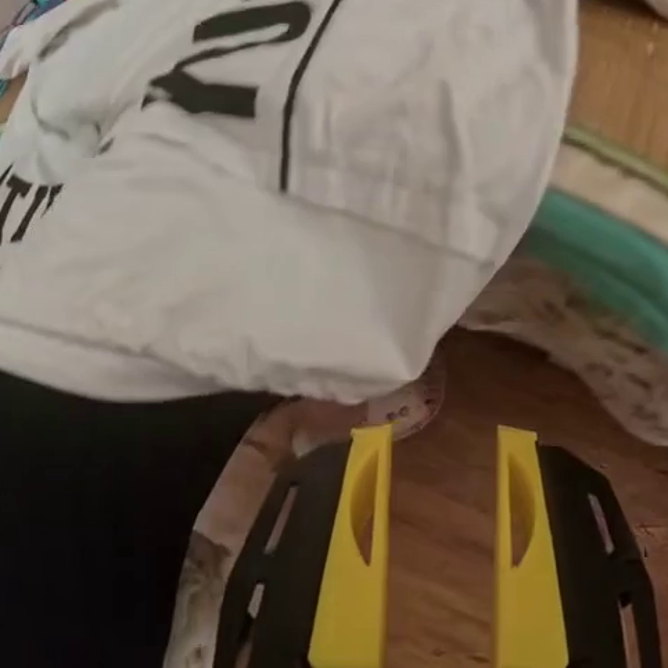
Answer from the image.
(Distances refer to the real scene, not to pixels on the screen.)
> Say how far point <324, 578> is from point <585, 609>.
51 millimeters.
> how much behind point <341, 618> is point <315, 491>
32 millimeters.
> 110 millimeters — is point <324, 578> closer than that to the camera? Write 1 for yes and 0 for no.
1
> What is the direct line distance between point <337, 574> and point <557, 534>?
48 millimeters.
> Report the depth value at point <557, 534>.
64 millimeters.
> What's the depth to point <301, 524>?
80 millimeters.
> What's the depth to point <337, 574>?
66 millimeters.
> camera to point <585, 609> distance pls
47 millimeters.
